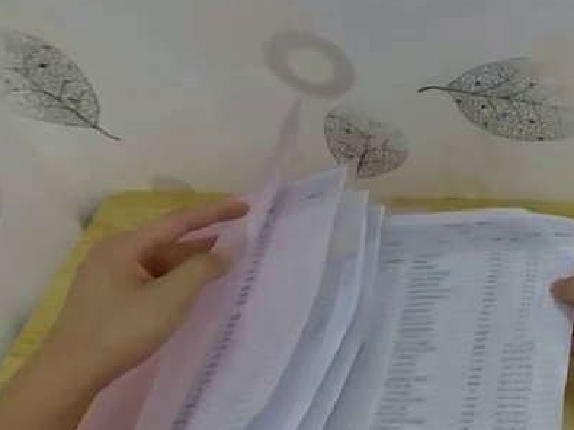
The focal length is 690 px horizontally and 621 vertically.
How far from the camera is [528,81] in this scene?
55.1 centimetres

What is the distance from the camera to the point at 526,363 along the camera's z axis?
47.1 cm

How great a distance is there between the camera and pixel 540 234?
537 millimetres

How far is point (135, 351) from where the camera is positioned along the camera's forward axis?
1.427 ft

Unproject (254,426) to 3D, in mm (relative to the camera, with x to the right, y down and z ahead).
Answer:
(-19, 151, 470)

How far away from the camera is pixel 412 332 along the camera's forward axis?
0.549 meters

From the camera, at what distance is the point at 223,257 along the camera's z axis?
0.478 metres

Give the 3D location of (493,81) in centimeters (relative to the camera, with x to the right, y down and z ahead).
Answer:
(16.6, -12.5, 56.0)

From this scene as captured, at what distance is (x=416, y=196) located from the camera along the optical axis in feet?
2.332

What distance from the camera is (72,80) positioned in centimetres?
69.3

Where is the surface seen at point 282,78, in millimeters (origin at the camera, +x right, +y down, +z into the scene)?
(0, -127, 615)

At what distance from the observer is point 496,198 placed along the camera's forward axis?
0.685 meters
